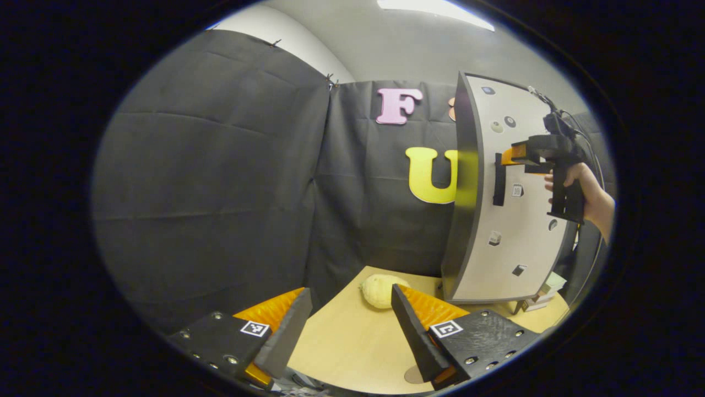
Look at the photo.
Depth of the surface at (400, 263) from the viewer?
roughly 885 millimetres

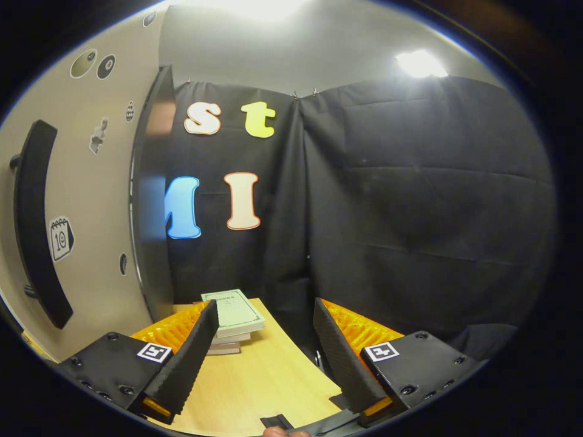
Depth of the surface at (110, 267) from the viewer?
roughly 188 millimetres

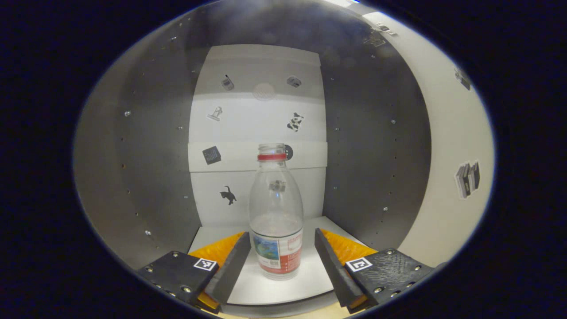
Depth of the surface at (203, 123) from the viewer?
roughly 293 millimetres

